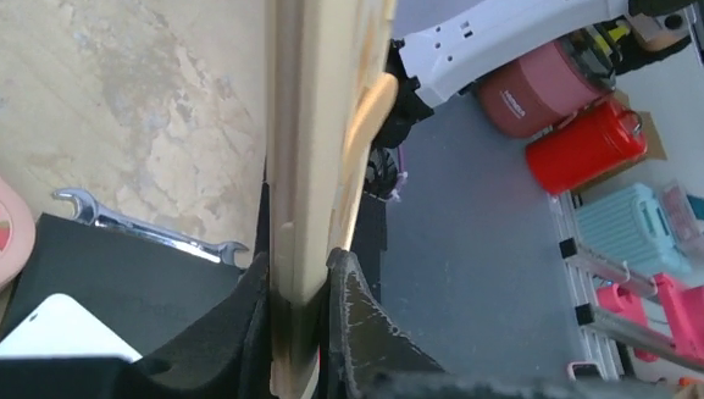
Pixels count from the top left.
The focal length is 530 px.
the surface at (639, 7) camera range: 429 mm
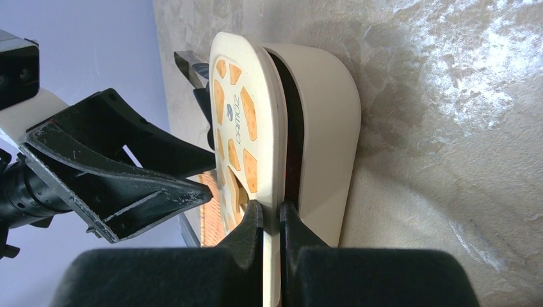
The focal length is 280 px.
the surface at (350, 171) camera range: 165 mm
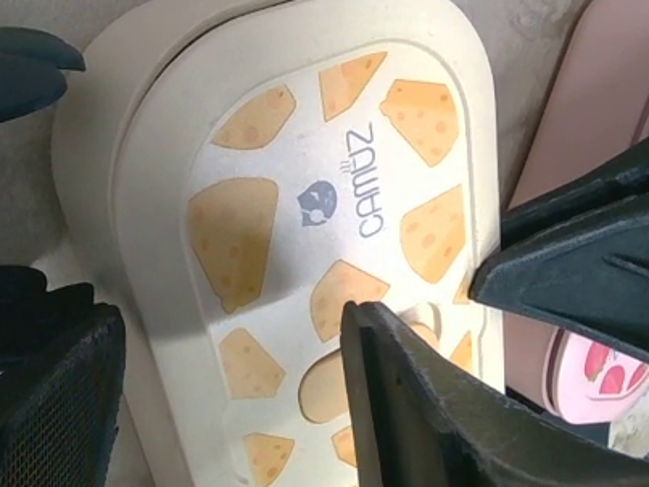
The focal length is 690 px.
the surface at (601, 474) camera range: 69 mm
